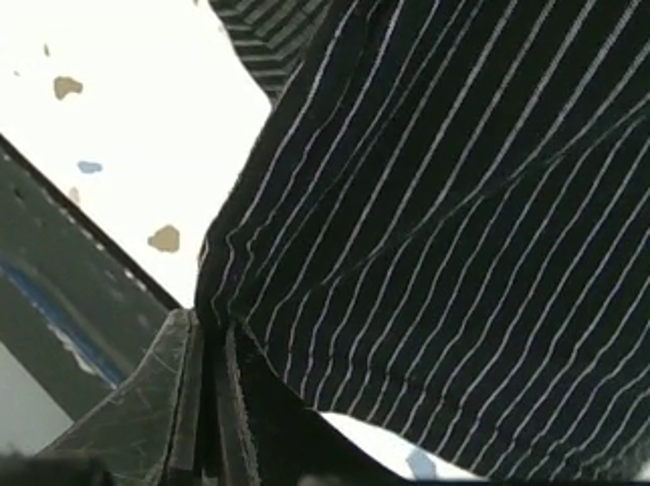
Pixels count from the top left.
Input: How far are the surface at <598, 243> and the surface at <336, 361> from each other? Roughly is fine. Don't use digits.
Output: Seventy-two millimetres
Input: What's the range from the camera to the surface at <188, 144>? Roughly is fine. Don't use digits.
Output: Two hundred eighty-four millimetres
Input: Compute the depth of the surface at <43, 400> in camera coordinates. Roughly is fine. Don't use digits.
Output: Four hundred one millimetres
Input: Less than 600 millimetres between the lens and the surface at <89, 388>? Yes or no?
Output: Yes
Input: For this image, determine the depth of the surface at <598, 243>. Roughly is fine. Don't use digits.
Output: One hundred ninety-six millimetres
